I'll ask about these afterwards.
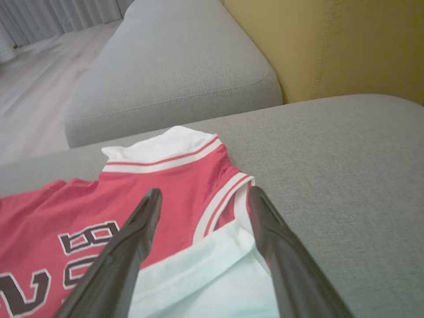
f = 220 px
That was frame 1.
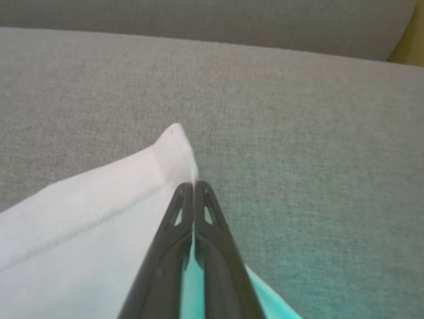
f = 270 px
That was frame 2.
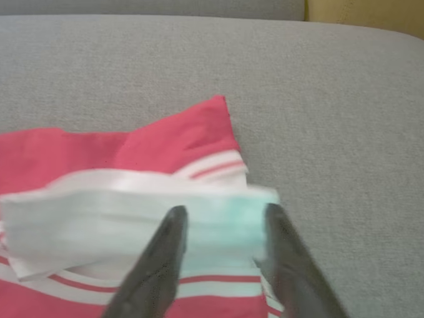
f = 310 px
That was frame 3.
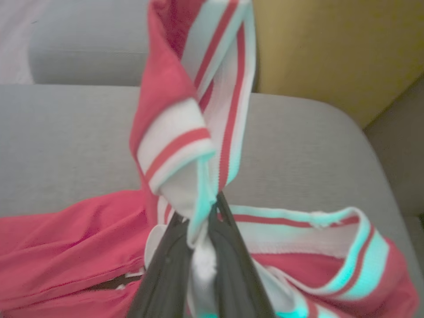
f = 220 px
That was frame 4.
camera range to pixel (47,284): 19cm
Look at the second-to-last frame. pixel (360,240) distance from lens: 21cm
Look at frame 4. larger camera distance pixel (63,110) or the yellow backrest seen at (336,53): the yellow backrest seen at (336,53)
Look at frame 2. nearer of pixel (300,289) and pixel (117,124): pixel (300,289)
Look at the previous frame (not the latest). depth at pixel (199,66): 31cm
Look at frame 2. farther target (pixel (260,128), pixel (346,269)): pixel (260,128)
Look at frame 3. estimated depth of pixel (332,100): 29cm
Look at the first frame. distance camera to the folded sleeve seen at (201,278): 17cm
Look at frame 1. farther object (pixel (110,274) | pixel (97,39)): pixel (97,39)
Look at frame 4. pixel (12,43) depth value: 105cm
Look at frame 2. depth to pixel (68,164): 11cm
